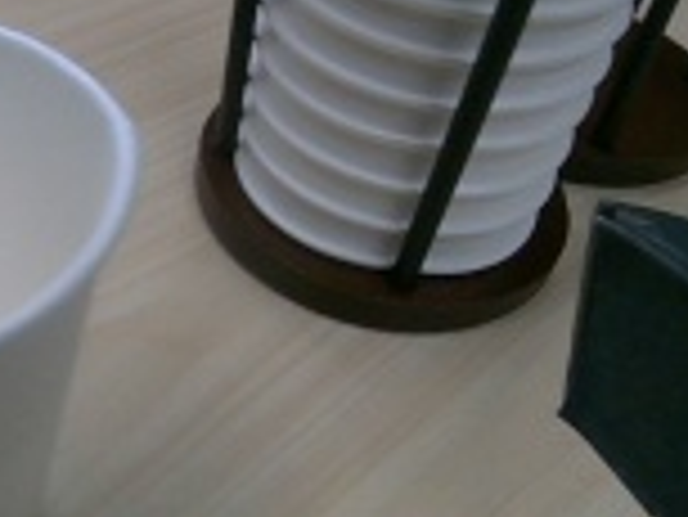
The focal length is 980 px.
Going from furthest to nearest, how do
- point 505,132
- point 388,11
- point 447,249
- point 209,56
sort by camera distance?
point 209,56
point 447,249
point 505,132
point 388,11

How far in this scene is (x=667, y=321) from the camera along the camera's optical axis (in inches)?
3.50

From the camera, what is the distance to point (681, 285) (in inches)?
3.44

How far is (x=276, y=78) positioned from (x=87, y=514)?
0.372 feet

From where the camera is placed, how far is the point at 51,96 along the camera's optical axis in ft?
0.519

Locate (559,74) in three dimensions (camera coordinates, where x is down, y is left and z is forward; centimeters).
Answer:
(-4.2, -4.7, 23.5)

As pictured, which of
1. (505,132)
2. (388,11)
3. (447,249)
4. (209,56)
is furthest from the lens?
(209,56)

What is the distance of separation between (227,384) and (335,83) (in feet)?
0.252

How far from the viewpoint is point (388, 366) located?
25.8cm

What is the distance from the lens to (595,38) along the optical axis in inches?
9.17

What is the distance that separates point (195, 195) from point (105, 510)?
10.8 centimetres

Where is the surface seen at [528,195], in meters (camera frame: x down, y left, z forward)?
(-0.016, -0.045, 0.266)

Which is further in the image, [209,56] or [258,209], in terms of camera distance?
[209,56]

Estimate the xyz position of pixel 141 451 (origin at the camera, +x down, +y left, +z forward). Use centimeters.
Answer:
(4.4, 4.6, 22.1)

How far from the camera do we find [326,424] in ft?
0.785

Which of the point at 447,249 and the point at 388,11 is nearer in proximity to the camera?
the point at 388,11

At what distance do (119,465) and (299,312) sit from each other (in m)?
0.068

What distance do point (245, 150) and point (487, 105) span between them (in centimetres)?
8.1

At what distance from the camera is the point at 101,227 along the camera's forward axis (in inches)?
5.19

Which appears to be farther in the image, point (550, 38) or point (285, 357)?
point (285, 357)

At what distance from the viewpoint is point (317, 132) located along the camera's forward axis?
0.245 m

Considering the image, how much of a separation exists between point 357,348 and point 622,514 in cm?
6.9

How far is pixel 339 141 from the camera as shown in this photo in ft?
0.795
